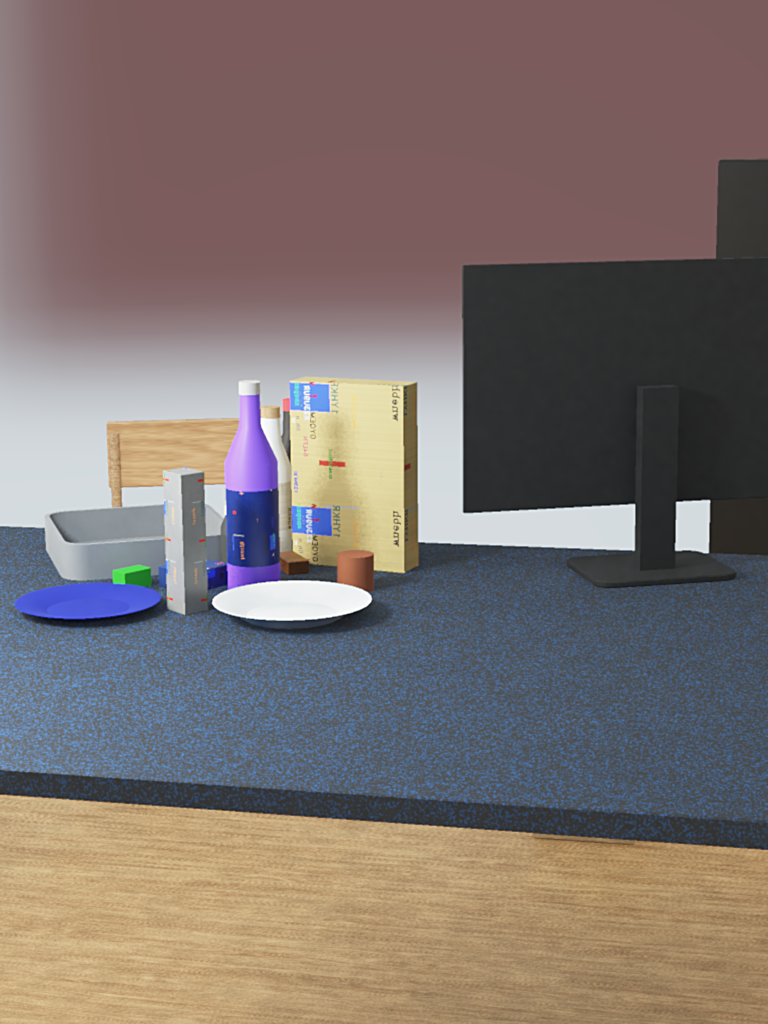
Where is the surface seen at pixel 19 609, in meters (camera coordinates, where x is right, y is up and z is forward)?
(-0.494, -0.132, 2.531)

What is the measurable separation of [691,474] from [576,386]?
0.23 metres

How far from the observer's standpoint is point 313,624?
8.121 ft

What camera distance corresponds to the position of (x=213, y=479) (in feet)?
16.40

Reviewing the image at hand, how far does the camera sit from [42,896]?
3.99 m

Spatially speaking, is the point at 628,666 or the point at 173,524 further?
the point at 173,524

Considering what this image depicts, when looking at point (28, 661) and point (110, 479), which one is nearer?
point (28, 661)

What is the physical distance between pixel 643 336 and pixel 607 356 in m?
0.06

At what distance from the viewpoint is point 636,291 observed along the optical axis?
2.69 m

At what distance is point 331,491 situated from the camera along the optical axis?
2.81 meters

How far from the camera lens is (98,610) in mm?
2570

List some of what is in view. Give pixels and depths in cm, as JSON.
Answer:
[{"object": "bin", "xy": [112, 530], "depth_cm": 302.5}]

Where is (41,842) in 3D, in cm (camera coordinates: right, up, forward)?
(-78.8, -76.0, 429.4)

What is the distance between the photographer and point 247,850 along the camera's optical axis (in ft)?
13.89

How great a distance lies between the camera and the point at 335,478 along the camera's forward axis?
2.80 m

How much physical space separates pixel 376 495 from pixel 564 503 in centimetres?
28.1

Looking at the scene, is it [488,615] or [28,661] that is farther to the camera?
[488,615]

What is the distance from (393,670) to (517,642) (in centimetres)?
20.2
